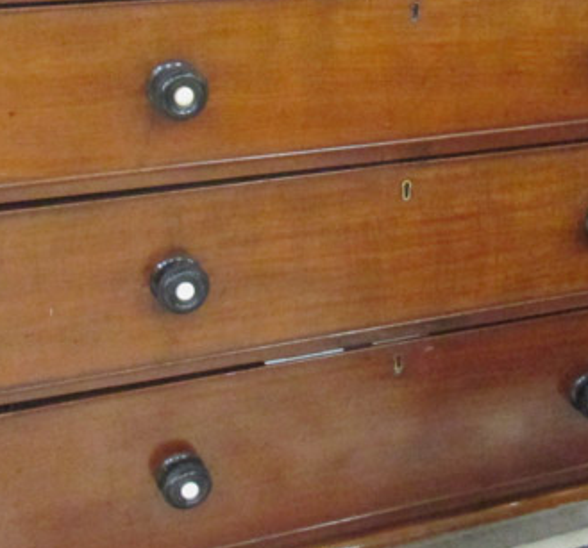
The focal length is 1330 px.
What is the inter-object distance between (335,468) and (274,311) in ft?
0.64

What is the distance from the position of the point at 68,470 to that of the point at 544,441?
51 cm

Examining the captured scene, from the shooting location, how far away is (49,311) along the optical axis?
3.78 ft

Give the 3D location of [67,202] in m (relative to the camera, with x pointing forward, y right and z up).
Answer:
(1.12, -0.19, 0.06)

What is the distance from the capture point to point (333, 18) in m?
1.14

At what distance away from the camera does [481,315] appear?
52.4 inches

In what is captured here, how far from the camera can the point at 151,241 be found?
45.9 inches

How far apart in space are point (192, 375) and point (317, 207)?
0.64ft

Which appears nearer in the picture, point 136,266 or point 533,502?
point 136,266

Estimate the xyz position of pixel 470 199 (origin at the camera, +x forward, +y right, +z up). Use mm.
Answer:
(1271, 170, 72)

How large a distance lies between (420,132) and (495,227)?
0.14 m

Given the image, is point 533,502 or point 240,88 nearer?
point 240,88

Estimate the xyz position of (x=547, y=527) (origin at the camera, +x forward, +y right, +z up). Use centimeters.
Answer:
(164, 31, -31)

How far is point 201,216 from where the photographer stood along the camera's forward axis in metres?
1.17

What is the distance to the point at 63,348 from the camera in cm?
117

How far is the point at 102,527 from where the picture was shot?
1.26m

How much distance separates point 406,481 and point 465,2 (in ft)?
1.63

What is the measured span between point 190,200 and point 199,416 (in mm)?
219

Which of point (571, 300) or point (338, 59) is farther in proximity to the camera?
point (571, 300)

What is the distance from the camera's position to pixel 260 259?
47.7 inches

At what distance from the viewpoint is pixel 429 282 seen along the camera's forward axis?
129cm
